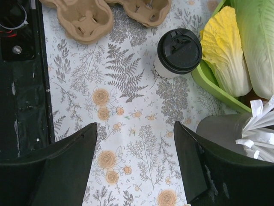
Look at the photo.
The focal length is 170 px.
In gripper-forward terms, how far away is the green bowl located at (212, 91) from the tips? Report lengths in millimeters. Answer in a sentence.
In the pointing direction, the distance still to close between the jaws and the green bowl located at (212, 91) is 196 millimeters.

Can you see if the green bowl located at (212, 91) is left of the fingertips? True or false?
false

